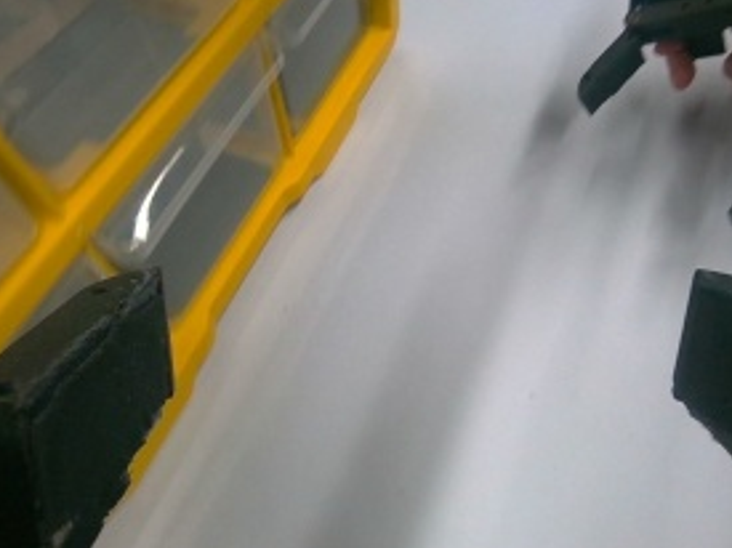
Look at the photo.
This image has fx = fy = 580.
From the viewpoint of this photo, pixel [94, 14] is 175mm away.
The depth of pixel [578, 434] is 255mm.
Measured point to point, pixel [701, 429] and pixel [155, 240] are 241mm apart.
The distance between the camera and pixel [57, 57] comes out to 168mm.
